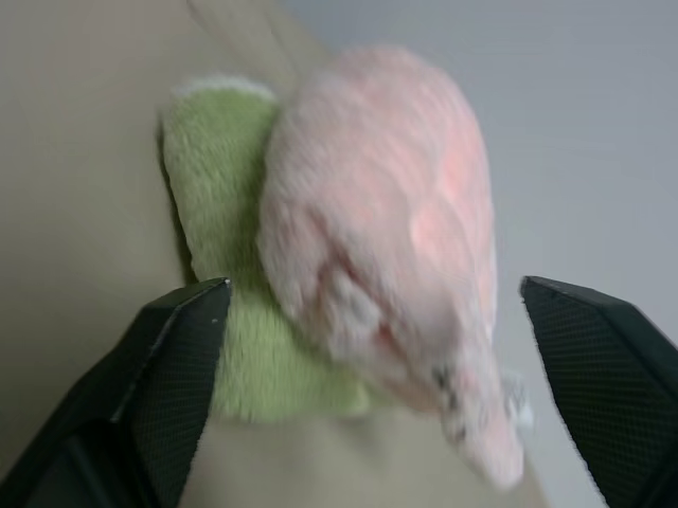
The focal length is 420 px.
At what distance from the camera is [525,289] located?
101mm

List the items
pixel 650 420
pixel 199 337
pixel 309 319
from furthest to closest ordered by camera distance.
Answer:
1. pixel 309 319
2. pixel 199 337
3. pixel 650 420

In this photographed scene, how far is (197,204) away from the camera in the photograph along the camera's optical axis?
14.1 centimetres

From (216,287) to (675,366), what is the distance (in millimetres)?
86

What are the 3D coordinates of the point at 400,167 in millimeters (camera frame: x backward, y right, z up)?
(-107, 16, 23)

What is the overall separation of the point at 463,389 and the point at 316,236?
0.175 feet

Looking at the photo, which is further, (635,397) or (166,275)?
(166,275)

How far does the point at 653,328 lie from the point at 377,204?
5.9 cm

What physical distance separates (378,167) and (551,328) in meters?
0.054

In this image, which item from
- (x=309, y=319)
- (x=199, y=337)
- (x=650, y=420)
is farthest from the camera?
(x=309, y=319)

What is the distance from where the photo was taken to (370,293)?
99mm

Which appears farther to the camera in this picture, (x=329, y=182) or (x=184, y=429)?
(x=329, y=182)

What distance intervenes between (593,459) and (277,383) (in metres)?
0.083

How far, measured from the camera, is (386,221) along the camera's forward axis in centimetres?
9.9

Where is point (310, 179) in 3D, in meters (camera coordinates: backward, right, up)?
(-0.099, -0.007, 0.018)

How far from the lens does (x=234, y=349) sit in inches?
4.62

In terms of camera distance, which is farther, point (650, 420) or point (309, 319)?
point (309, 319)

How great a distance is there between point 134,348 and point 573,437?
8.4 centimetres

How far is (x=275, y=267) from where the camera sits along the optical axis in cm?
11.1

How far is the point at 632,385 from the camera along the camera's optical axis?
0.216ft

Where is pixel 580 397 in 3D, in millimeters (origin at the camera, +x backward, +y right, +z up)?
(-80, 47, -28)

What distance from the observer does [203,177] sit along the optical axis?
0.143 m

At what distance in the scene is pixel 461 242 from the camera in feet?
0.377
